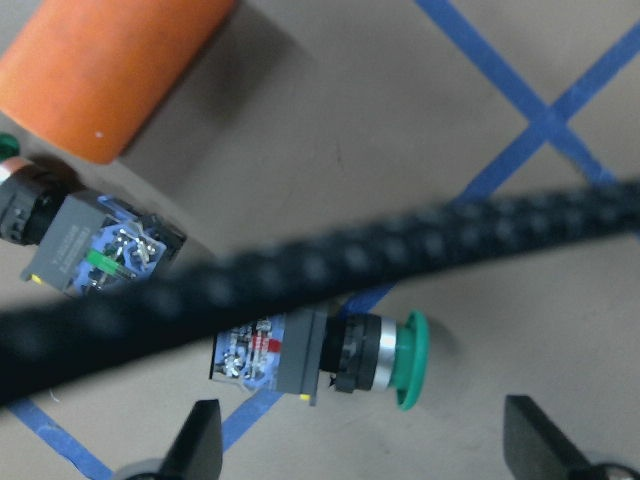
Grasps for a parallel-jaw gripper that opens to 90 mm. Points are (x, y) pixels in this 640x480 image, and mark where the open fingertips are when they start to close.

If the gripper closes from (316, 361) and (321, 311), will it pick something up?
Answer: No

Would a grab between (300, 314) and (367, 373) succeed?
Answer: No

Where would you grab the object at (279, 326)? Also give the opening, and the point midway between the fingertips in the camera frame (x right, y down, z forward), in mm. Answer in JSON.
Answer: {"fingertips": [[309, 401], [328, 269]], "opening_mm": 56, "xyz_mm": [-2, 40, 191]}

